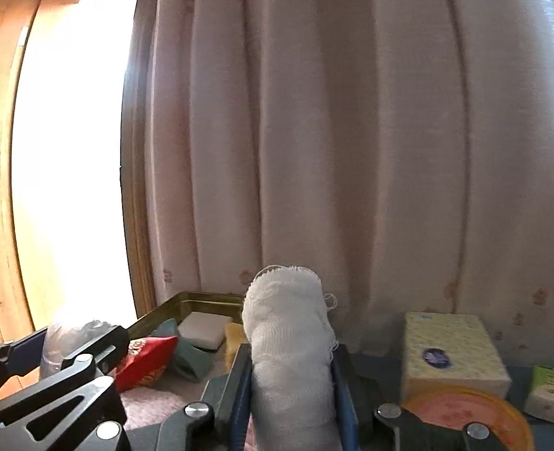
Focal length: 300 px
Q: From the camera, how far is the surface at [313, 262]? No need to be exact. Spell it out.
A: Three hundred twelve millimetres
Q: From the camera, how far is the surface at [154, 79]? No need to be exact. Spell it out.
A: Two hundred ninety-five millimetres
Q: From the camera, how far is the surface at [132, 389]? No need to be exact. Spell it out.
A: One hundred eighty-seven millimetres
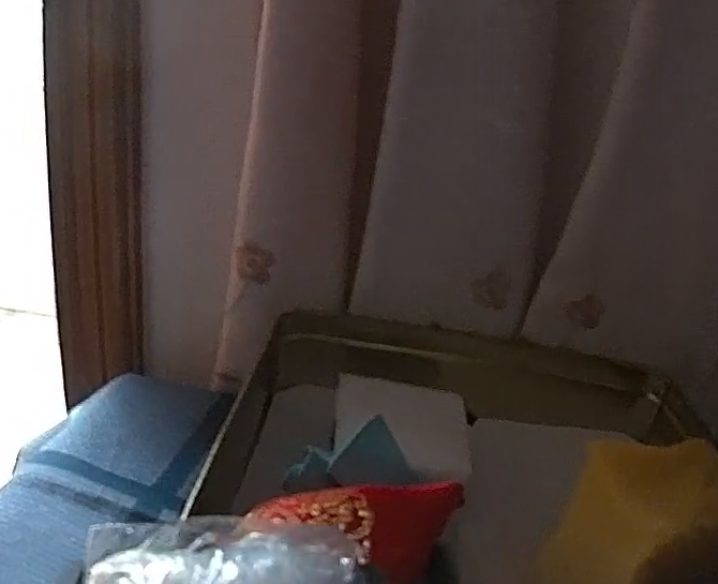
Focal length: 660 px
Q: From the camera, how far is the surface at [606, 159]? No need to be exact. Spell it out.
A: Two hundred forty-three millimetres
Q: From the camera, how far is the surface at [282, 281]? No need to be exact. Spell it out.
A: Two hundred eighty-one millimetres
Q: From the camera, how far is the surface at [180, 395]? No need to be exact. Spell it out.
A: Three hundred fourteen millimetres
